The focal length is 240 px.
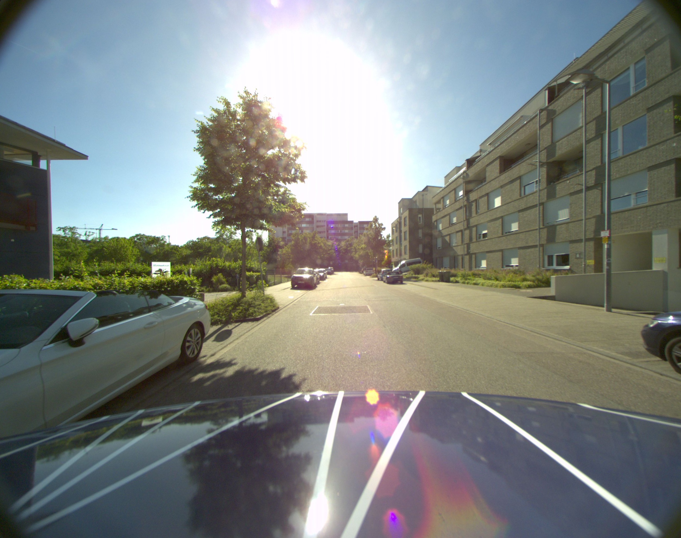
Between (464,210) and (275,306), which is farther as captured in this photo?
(464,210)

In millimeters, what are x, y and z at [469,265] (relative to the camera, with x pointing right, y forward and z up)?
(15009, 28187, 768)

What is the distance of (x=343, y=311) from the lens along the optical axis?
9798 mm

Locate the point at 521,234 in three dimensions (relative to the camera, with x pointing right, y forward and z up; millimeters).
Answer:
(14902, 19796, 3042)

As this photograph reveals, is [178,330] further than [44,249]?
No

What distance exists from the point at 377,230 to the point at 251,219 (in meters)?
32.7

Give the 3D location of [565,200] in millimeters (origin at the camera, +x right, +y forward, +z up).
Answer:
(15046, 16092, 4802)

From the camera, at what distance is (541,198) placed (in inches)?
698

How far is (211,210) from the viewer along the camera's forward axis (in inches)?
296

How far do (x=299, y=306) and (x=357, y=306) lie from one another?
2.62 metres

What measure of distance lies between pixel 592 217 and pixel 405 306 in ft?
44.0

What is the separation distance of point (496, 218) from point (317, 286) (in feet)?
60.3

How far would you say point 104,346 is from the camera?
255cm

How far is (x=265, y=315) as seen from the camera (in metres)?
8.22

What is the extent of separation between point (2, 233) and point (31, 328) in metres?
12.3

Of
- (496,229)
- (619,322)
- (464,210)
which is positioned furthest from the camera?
(464,210)

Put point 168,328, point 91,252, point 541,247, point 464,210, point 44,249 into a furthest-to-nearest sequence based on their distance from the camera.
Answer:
point 91,252 > point 464,210 > point 541,247 > point 44,249 > point 168,328

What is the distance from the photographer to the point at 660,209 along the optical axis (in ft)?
36.5

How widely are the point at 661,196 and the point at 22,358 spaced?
794 inches

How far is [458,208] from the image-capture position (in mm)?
30518

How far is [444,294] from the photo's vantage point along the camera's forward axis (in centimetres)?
1462

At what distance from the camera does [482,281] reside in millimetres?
19667

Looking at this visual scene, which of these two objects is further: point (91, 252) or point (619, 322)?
point (91, 252)
